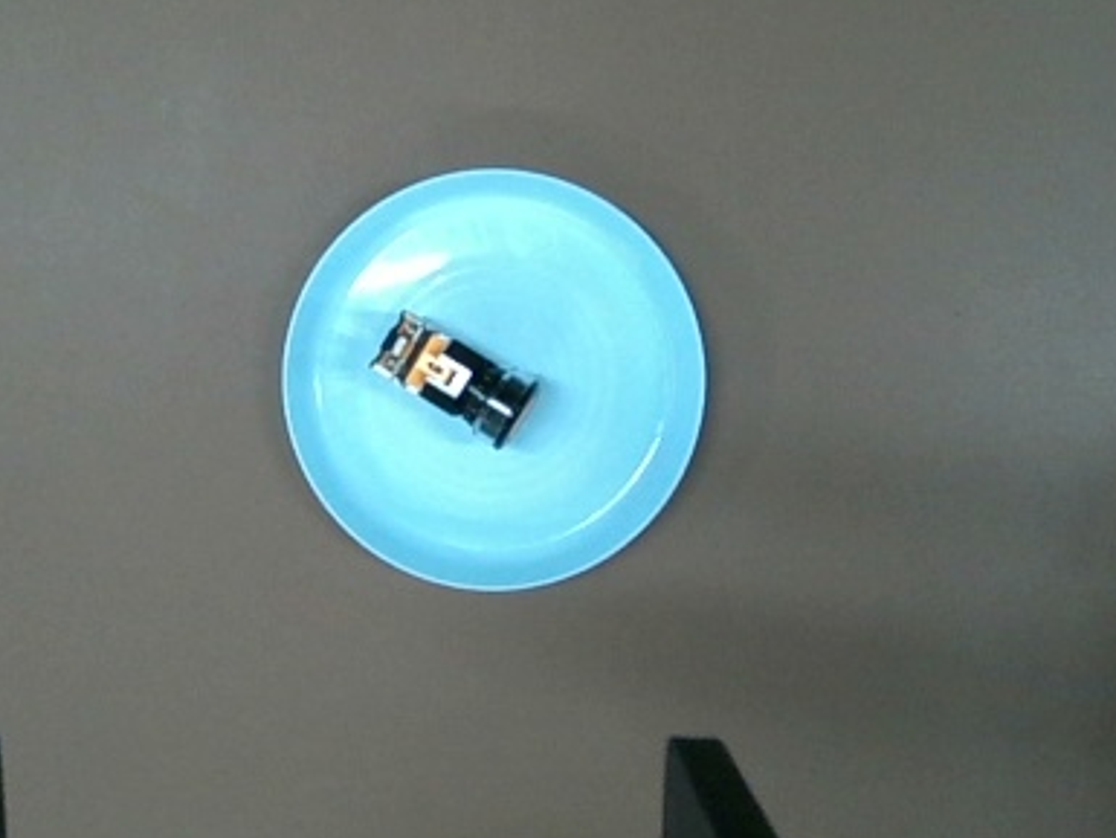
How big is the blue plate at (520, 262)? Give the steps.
Actual span ≈ 18.6 cm
Opposite edges: (345, 528), (642, 231)
Span in pixels = √((642 - 345)² + (528 - 231)²) = 420 px
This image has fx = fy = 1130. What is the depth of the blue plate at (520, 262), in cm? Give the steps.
Depth = focal length · actual span / span in pixels = 1130 · 18.6 / 420 = 50.0 cm
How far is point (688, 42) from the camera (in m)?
0.50
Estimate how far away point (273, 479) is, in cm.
52.8
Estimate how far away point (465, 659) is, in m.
0.52
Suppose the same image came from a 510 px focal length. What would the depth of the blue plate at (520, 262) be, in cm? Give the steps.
Depth = focal length · actual span / span in pixels = 510 · 18.6 / 420 = 22.6 cm
